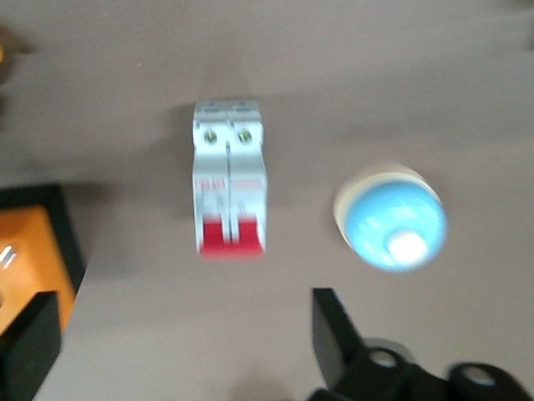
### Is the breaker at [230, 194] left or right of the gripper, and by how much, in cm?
Right 2 cm.

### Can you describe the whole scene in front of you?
I'm looking at a plain greyish surface with a few separate objects on it, some of them slightly blurry. A white device with a red end is near the middle, and a round item with a shiny blue top and a pale rim is to its right. An orange and black object is partly in view on the left, and black gripper parts show along the bottom edge.

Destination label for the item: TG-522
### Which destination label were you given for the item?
The destination label is TG-522.

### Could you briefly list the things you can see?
Circuit breaker, round blue-topped item, orange and black object, black gripper parts

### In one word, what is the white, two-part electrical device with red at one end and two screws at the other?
Breaker

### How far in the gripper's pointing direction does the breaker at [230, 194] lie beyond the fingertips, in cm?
6 cm.

